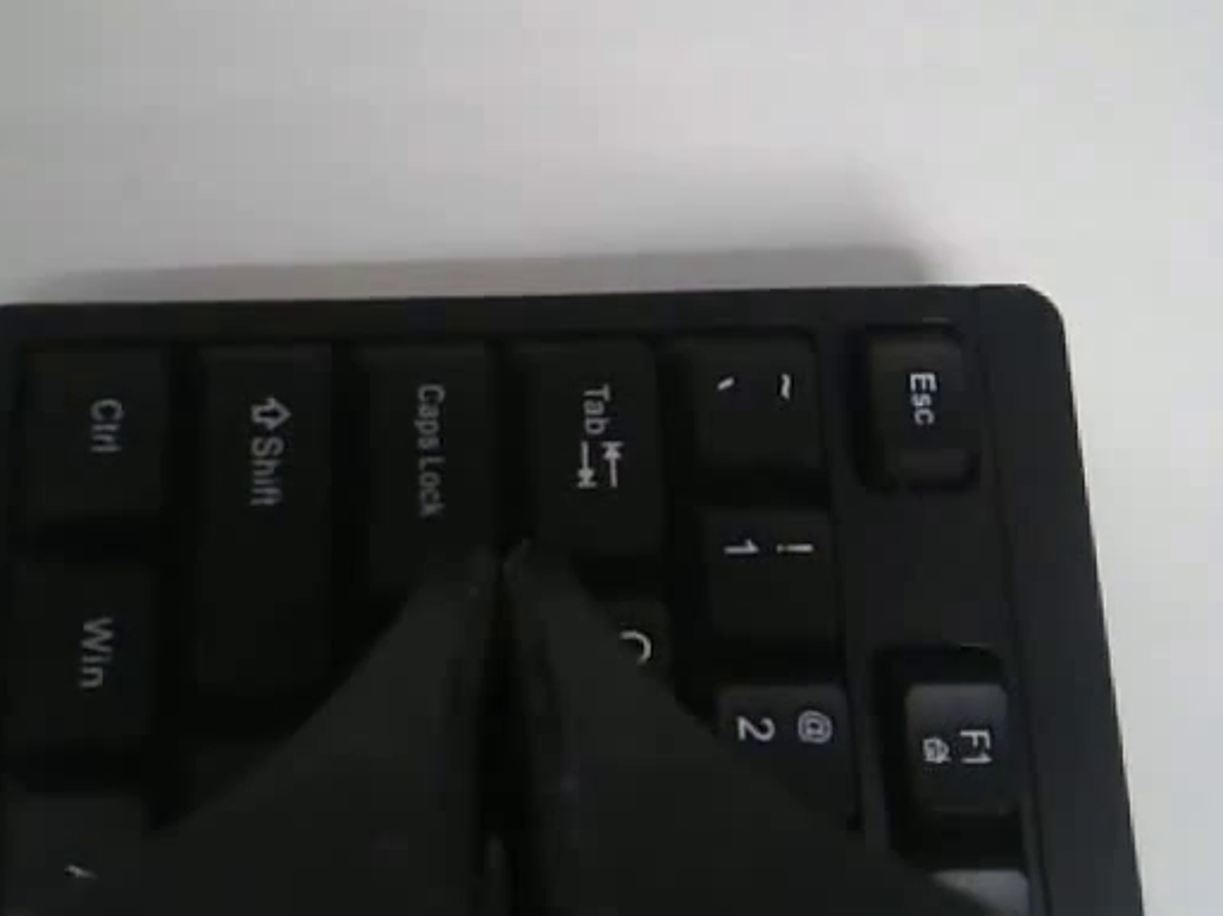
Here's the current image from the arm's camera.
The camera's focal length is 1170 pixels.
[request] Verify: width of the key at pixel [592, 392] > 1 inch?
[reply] no
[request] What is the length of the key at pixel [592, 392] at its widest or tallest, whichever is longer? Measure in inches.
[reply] 1.0 inches
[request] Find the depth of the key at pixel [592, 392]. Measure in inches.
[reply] 5.4 inches
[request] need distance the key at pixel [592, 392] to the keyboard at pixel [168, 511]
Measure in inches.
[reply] 2.0 inches
